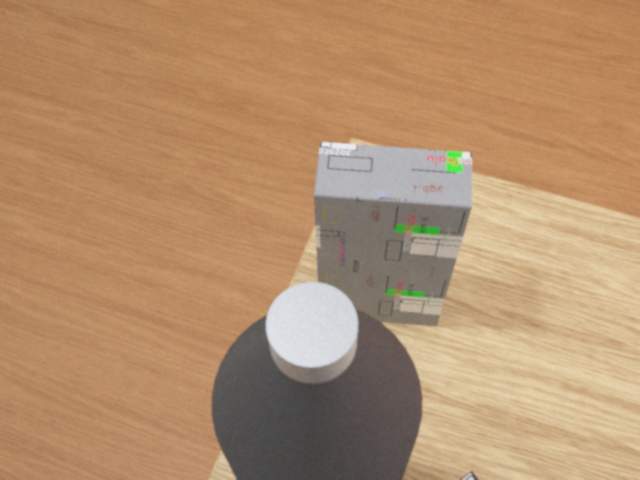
Question: If you measured from the camera, would the bottle at (317, 393) or the box at (391, 226) be closer?
Answer: The bottle is nearer.

Question: Measure how much further back pixel (420, 243) is relative to pixel (321, 471). Roughly is fine.
Answer: 19 cm.

Question: Find the distance between pixel (394, 305) and the camera. Roughly is fine.
Answer: The depth is 56 cm.

